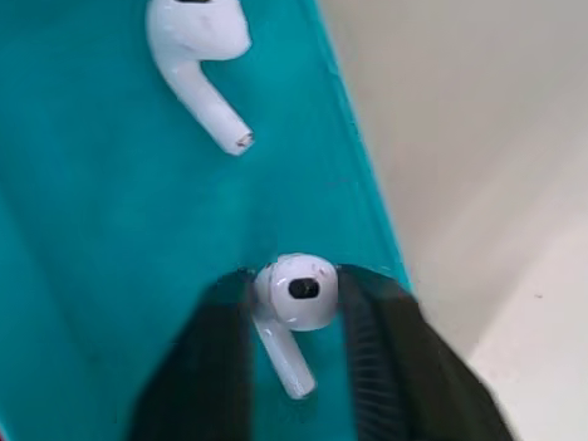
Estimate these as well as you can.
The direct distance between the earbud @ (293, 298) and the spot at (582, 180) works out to 82 mm.
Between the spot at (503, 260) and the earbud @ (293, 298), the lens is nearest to the earbud @ (293, 298).
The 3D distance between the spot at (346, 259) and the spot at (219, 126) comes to 44 mm.
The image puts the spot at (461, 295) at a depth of 128 mm.
